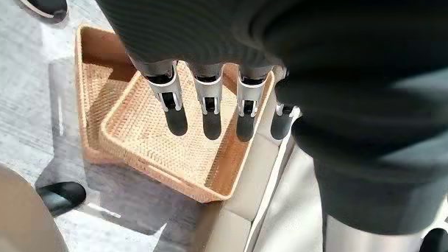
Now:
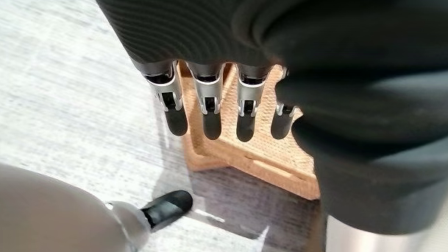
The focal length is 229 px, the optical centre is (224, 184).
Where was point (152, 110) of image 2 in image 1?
[47, 91]
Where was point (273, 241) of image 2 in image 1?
[168, 237]
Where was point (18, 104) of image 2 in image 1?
out of view
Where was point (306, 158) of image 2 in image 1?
[202, 167]
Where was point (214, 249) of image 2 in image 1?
[105, 244]
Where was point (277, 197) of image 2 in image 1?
[178, 197]
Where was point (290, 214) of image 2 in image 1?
[187, 213]
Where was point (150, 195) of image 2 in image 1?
[33, 184]
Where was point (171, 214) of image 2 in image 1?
[57, 206]
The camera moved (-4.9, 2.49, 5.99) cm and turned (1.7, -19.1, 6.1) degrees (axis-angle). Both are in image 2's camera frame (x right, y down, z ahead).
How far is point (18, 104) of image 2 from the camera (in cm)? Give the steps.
In image 1: out of view, so can't triangulate
Depth ≈ 52.7 cm
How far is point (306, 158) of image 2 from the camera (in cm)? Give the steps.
In image 1: (202, 167)
Lens distortion: small
Without the rotation = (202, 167) rotated by (-1.7, 19.1, -6.1) degrees = (278, 172)
Shift in x = 278 - 306 = -28 px
Pixels from centre = 278 - 224 = 54 px
Depth = (focal length · move right - pixels from centre · move ahead) / shift = (229 · (-4.9) - 54 · 5.99) / (-28) = (-1122.1 - 323.46) / (-28) = -1445.56 / (-28) = 51.6 cm
